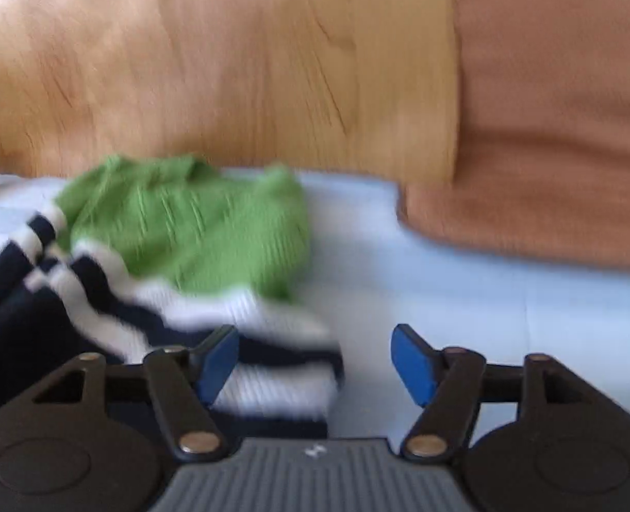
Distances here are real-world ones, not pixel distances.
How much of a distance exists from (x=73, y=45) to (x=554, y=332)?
0.540m

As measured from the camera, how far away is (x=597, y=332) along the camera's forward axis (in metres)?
0.203

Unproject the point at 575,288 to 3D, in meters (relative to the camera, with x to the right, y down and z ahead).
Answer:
(0.195, 0.026, 0.239)

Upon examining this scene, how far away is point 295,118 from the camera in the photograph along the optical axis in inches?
13.49

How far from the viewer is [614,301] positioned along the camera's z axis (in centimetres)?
22.1

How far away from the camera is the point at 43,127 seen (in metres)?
0.411

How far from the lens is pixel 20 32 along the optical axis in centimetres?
31.7

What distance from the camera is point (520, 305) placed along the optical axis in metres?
0.235

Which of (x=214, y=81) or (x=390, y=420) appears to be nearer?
(x=390, y=420)

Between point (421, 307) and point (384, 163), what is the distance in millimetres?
151

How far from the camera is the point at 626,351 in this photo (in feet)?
0.611

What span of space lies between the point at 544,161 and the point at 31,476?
371 millimetres

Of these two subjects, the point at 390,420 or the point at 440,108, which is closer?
the point at 390,420

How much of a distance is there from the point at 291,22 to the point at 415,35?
0.107m

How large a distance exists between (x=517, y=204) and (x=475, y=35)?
0.500 ft

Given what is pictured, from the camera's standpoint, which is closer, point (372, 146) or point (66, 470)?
point (66, 470)

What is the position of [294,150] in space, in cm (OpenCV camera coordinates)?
(-2.0, -10.2, 36.1)

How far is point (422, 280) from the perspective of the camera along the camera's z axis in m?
0.274

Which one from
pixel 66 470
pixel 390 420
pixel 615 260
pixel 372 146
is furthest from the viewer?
pixel 372 146

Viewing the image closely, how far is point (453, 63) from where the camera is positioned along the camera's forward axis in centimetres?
27.2

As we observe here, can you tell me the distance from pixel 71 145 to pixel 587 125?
0.588m

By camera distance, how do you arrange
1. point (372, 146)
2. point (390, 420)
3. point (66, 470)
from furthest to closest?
point (372, 146)
point (390, 420)
point (66, 470)

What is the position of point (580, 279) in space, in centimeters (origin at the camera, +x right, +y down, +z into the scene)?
(20.6, 1.9, 24.7)
